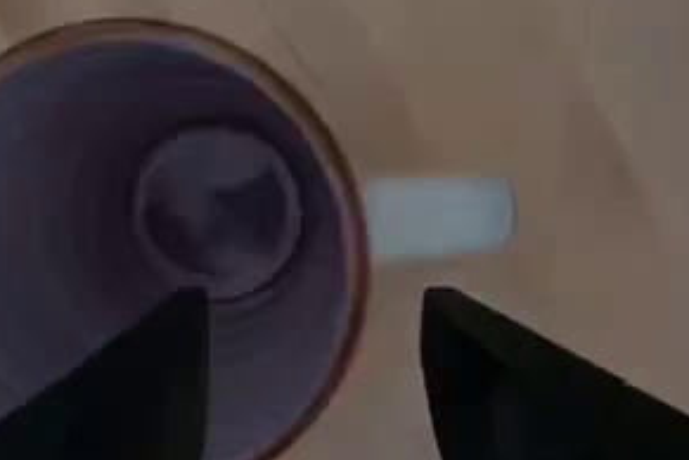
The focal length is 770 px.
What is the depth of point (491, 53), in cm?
22.2
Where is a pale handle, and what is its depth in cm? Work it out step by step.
Pixel: (439, 219)
Opposite edges: (439, 179), (439, 257)
Size in pixels = 257 − 179 = 78 px
True size ≈ 2.3 cm
Depth = focal length × true size / size in pixels = 770 × 2.3 / 78 = 22.7 cm
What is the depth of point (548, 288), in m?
0.226
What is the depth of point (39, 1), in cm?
23.8
